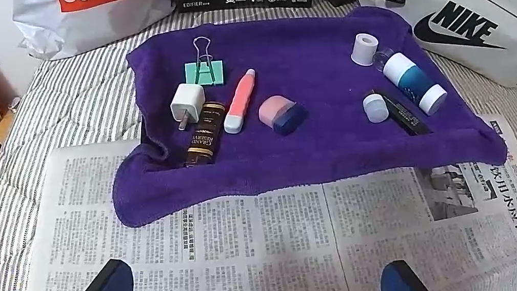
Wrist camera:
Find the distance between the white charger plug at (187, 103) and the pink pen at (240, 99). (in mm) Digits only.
54
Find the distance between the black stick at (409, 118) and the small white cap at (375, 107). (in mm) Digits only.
41
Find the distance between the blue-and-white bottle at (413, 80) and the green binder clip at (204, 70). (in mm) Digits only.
231
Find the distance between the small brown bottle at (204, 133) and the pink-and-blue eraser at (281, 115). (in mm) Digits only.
73
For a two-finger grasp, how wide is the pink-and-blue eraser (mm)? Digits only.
40
